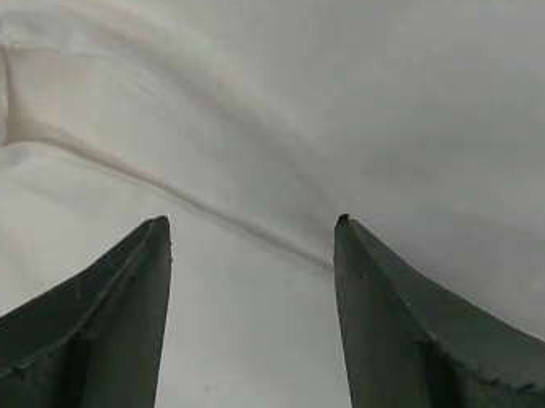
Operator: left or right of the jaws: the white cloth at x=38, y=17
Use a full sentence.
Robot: To bring the tool in line with the white cloth, nudge it left.
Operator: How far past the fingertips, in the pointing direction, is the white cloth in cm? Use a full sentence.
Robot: The forward offset of the white cloth from the gripper's fingertips along the approach axis is 9.6 cm.
